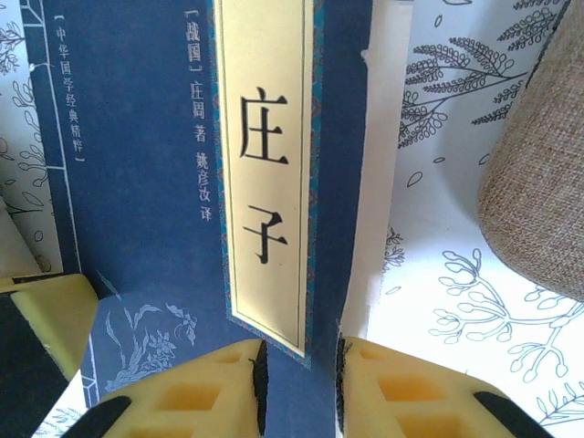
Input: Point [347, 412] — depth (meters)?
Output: Maybe 0.070 m.
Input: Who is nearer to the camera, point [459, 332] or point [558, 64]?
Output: Pretty sure it's point [558, 64].
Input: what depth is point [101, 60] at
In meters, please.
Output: Approximately 0.115 m.
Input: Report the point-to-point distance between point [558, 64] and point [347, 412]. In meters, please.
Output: It comes to 0.084 m.
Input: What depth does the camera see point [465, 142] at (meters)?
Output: 0.104 m from the camera.
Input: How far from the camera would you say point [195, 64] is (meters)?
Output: Point [195, 64] sits about 0.099 m away.
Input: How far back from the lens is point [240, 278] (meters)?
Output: Close to 0.110 m.
